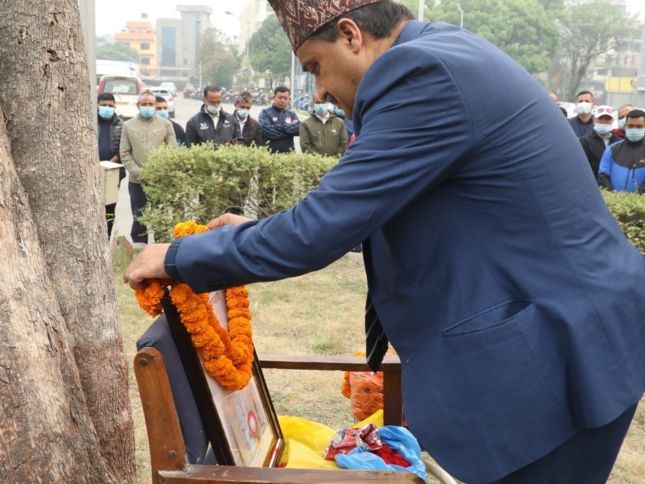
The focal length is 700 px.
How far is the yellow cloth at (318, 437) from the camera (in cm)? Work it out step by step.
Endpoints: (281, 429), (383, 424)
Real size ≈ 38.1 cm
Size in the image = √((383 − 281)² + (429 − 424)²) = 102 px
Distance = focal length × real size / size in the image = 700 × 38.1 / 102 = 261.5 cm
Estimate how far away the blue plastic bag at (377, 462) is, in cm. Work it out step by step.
Endpoints: (334, 458), (427, 473)
Real size ≈ 32.4 cm
Size in the image = √((427 − 334)² + (473 − 458)²) = 94 px
Distance = focal length × real size / size in the image = 700 × 32.4 / 94 = 241.3 cm
